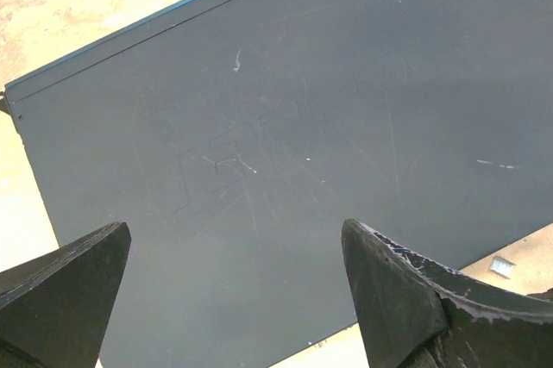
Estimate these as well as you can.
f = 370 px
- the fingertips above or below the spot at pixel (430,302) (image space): above
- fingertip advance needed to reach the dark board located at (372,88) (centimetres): 15.8
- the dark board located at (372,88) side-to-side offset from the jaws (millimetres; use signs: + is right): +99
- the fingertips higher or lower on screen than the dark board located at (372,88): lower
